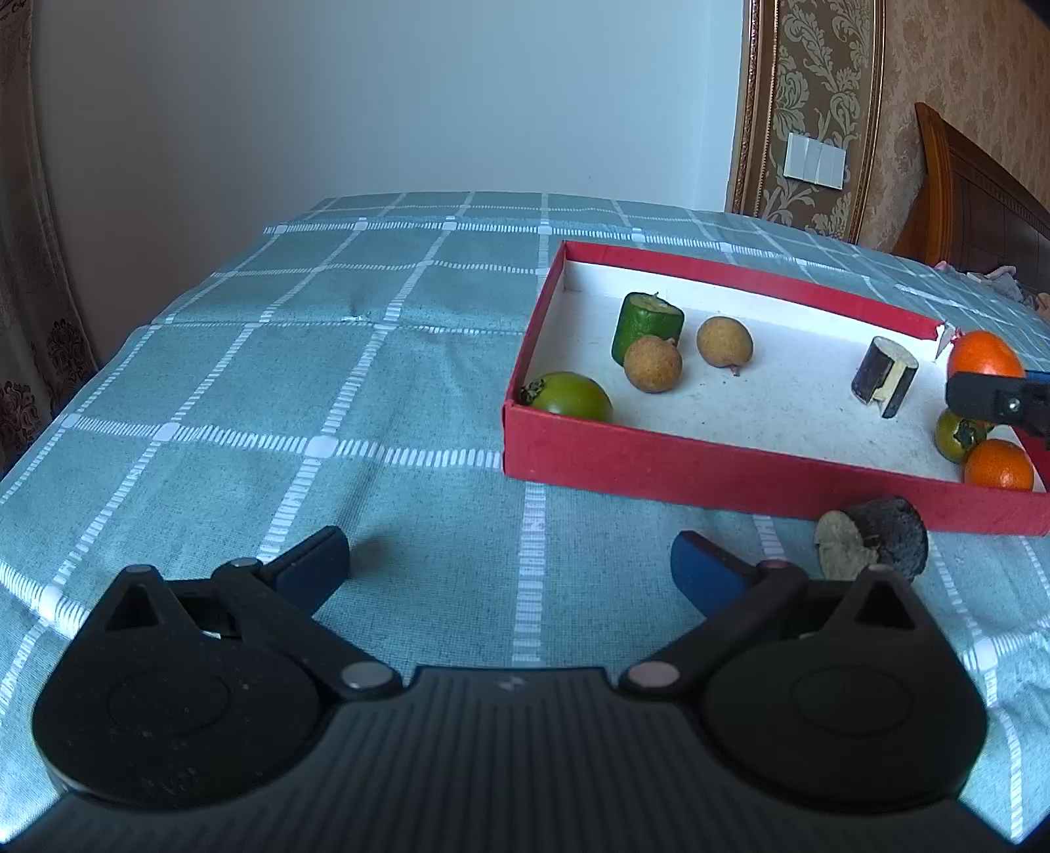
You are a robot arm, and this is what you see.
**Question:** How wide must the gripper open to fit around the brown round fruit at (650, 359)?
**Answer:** 2.7 cm

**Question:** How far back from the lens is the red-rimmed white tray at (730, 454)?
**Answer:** 14.9 cm

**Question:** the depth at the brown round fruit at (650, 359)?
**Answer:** 21.1 cm

